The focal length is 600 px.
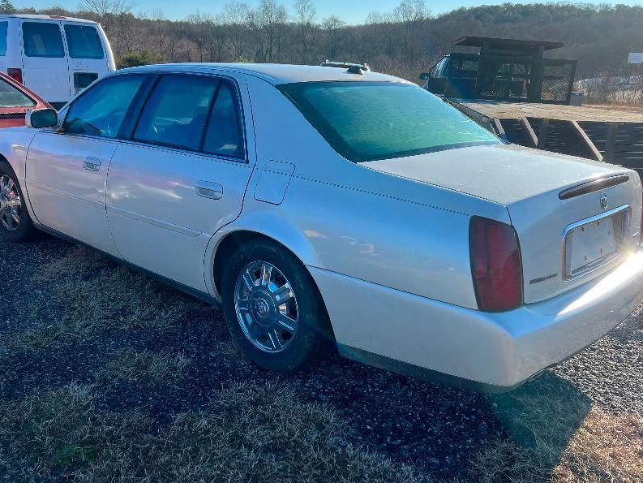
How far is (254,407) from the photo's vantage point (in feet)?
9.20

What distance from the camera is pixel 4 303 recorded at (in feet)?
12.7

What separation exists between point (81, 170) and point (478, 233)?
9.30 feet

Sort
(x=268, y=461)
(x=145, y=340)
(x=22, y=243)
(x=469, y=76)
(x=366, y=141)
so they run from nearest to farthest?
(x=268, y=461) < (x=366, y=141) < (x=145, y=340) < (x=22, y=243) < (x=469, y=76)

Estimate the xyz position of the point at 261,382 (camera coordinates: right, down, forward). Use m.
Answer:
(-0.31, 0.72, 3.04)

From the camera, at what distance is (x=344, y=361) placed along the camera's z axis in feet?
10.8

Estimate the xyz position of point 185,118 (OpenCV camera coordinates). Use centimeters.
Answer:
(-80, -72, 346)

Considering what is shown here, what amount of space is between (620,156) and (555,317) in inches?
183

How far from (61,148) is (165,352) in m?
1.85

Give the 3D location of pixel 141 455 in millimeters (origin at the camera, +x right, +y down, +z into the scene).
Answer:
(-736, 874, 2428)

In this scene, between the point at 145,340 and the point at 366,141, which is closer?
the point at 366,141

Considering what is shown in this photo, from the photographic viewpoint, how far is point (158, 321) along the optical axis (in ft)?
12.2

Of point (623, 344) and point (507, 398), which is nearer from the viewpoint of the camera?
point (507, 398)

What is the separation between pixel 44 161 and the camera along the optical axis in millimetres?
4345

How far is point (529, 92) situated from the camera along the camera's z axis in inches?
483

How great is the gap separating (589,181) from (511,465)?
4.07ft

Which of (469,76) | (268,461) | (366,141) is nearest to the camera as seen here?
(268,461)

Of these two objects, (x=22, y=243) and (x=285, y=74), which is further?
(x=22, y=243)

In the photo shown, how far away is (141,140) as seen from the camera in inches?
143

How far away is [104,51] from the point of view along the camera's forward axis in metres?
10.9

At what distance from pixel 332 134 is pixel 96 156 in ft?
5.93

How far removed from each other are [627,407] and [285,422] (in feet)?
5.46

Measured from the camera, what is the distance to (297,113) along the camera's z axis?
9.78 feet
